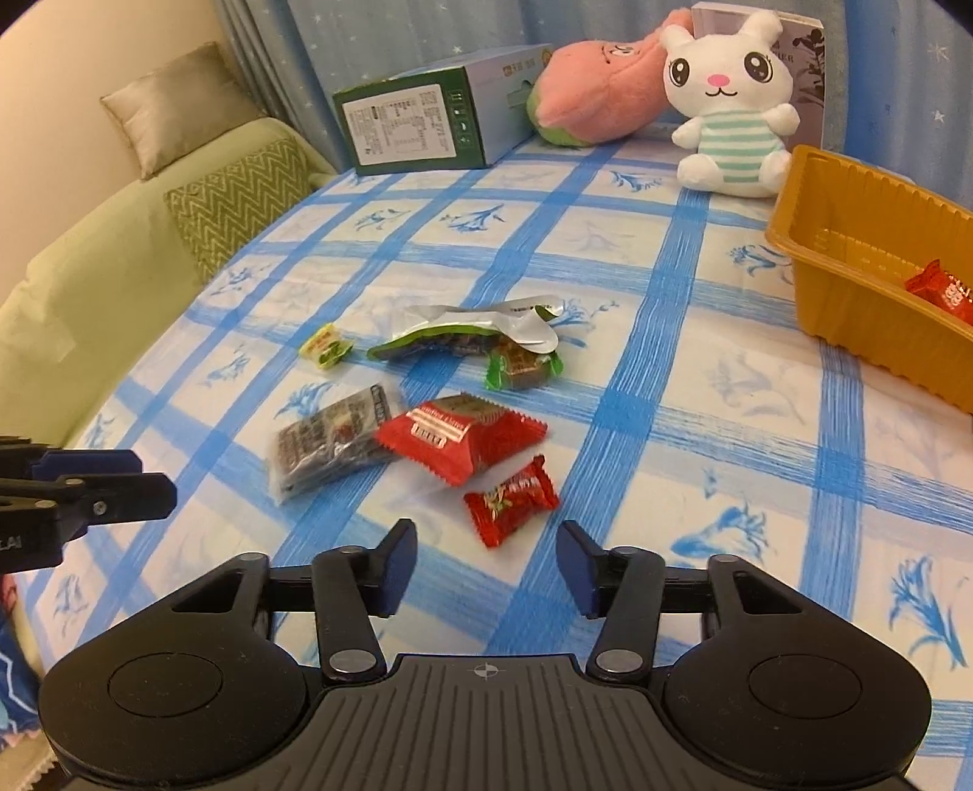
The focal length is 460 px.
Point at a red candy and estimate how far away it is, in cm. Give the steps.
Location: (498, 512)
Endpoints: (474, 524), (550, 482)
Size in pixels = sqrt((550 - 474)^2 + (524 - 482)^2) = 87 px
Physical size ≈ 3.6 cm
Distance = focal length * physical size / size in pixels = 460 * 3.6 / 87 = 19.0 cm
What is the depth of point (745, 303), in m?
0.249
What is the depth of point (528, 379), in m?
0.239
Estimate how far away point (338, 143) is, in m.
1.175
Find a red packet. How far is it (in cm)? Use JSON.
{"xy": [461, 435], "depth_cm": 18.6}
